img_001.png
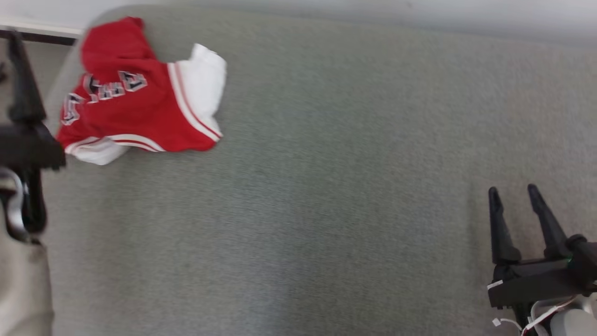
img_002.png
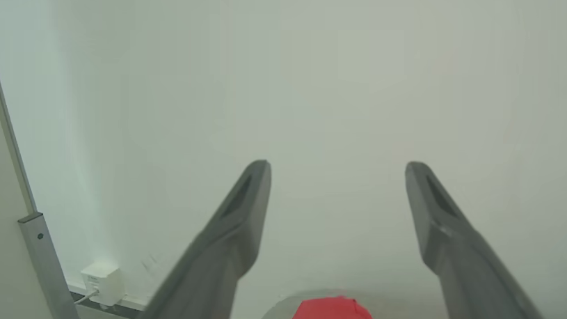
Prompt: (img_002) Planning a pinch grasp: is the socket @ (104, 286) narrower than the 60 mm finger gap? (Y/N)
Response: N

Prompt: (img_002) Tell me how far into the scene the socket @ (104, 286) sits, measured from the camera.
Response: Around 835 mm

